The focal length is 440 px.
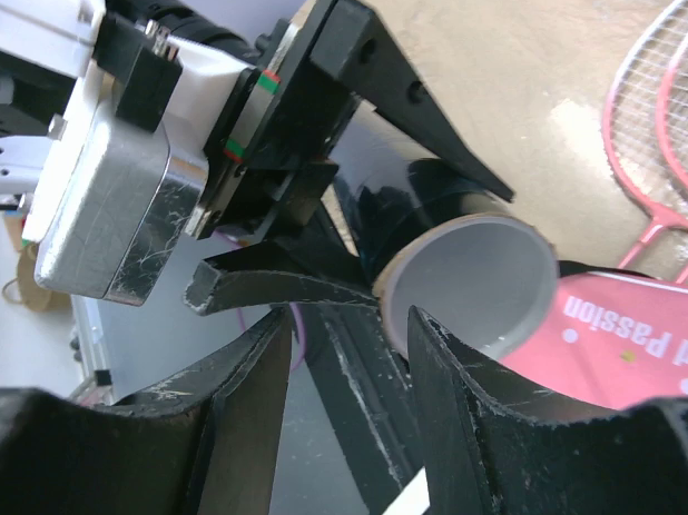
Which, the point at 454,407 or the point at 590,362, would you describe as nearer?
the point at 454,407

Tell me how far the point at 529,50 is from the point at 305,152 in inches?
13.20

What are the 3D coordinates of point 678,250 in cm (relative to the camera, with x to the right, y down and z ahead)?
(25.0, -0.5, 31.9)

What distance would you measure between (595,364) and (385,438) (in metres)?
0.214

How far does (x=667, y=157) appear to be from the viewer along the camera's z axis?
12.31 inches

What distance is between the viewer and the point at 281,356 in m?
0.123

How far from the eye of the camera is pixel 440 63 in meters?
0.462

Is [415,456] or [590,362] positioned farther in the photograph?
[415,456]

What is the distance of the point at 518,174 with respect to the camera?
1.306 ft

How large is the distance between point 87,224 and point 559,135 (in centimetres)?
39.1

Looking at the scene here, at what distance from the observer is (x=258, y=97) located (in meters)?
0.133

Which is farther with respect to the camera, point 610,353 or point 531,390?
point 610,353

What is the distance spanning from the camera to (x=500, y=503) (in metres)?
0.062

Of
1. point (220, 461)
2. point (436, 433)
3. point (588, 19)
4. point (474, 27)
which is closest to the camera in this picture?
point (220, 461)

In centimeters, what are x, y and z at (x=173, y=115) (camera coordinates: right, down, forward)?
(-4.5, -3.7, 11.5)

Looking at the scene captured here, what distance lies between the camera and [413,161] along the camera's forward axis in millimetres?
203

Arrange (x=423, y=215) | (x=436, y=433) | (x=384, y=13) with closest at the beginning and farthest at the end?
(x=436, y=433) < (x=423, y=215) < (x=384, y=13)

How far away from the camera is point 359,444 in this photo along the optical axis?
450 millimetres

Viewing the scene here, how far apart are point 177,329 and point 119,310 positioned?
0.181 meters

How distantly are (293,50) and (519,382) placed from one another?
4.20 inches

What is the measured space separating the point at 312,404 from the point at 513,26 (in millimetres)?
444

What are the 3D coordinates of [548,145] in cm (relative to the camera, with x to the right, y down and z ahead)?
(18.2, -10.0, 38.6)

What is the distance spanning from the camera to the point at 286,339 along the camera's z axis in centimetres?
13.2
